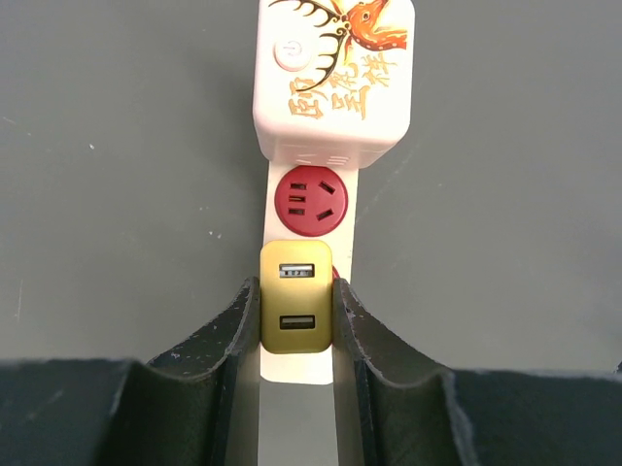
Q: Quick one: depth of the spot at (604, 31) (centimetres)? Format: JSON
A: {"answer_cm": 23.1}
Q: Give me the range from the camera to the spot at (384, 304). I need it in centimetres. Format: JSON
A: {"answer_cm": 22.3}
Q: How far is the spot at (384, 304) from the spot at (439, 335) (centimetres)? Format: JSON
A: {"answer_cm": 3.8}
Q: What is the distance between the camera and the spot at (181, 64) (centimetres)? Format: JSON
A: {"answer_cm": 21.8}
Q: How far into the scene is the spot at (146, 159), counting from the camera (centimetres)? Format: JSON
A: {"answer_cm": 21.7}
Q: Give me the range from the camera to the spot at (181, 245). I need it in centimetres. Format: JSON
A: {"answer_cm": 21.7}
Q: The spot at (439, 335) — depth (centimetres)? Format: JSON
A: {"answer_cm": 22.4}
